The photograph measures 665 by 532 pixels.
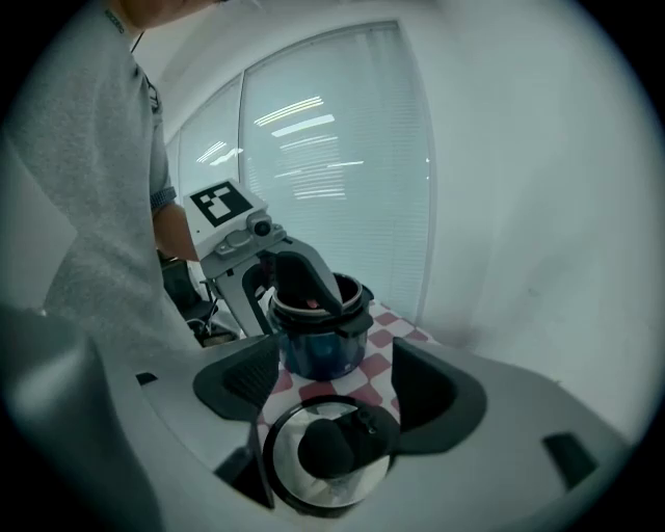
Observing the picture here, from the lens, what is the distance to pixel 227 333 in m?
1.522

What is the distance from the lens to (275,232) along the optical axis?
0.179m

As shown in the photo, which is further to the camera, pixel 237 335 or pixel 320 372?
pixel 237 335

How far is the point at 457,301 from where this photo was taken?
0.620 m

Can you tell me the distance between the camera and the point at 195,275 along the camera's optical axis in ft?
4.809

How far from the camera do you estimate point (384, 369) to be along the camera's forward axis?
1.207 ft

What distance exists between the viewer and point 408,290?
0.718m

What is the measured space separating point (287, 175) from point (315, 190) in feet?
0.632

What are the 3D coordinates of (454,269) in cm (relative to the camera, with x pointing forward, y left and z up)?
(59.1, -53.0, -2.6)

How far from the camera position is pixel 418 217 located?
0.611 metres

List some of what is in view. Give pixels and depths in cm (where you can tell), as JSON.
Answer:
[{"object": "open cooker", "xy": [317, 322], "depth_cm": 27.6}, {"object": "lid", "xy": [327, 452]}]

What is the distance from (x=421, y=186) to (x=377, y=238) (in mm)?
294

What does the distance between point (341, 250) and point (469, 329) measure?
792 mm

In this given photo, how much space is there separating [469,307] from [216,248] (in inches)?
36.39

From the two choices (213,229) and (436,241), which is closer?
(213,229)

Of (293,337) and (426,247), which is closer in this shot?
(293,337)

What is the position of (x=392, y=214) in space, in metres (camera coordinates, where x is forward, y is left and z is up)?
(0.645, -0.255, 0.214)

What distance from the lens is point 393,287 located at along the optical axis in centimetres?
74.1
